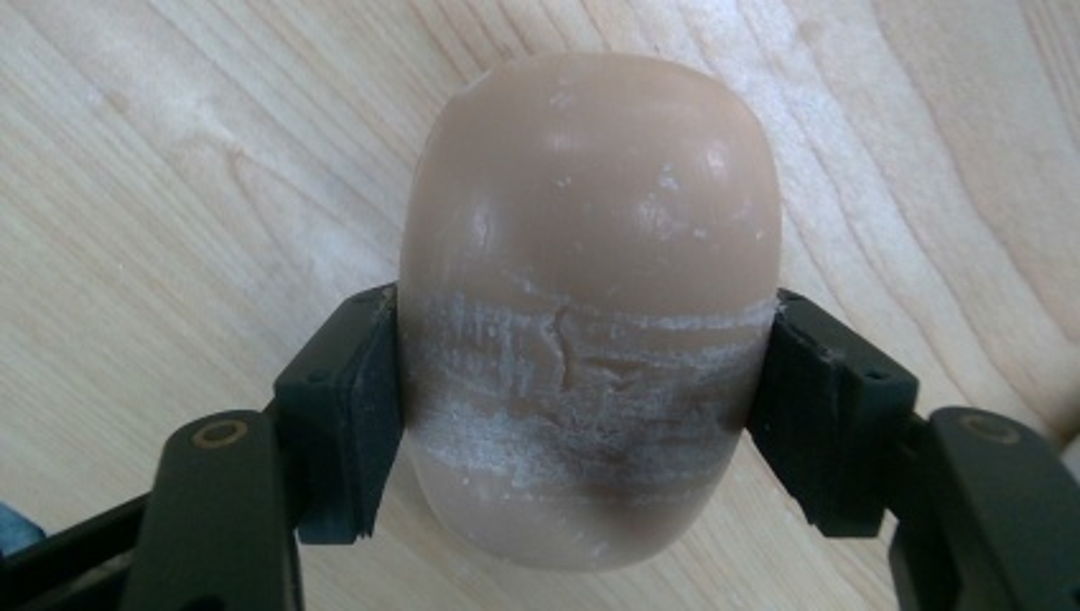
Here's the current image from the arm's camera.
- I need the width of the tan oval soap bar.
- Roughly 5.6 cm.
